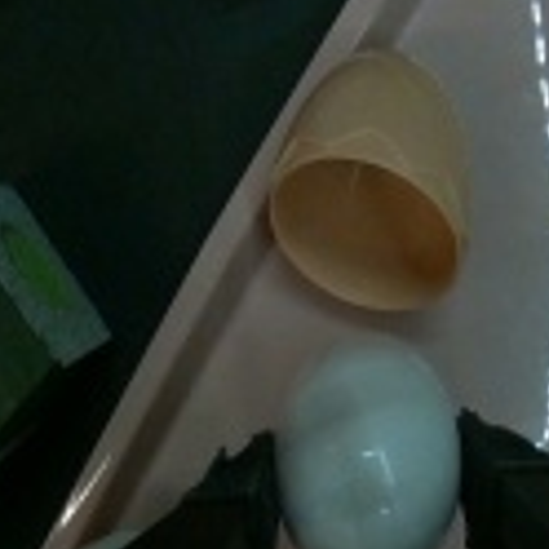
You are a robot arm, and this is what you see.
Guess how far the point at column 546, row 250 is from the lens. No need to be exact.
18 cm.
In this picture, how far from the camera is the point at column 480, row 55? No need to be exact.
18 cm.
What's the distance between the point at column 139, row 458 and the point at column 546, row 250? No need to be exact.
11 cm.
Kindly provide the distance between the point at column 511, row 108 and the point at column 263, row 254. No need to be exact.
7 cm.
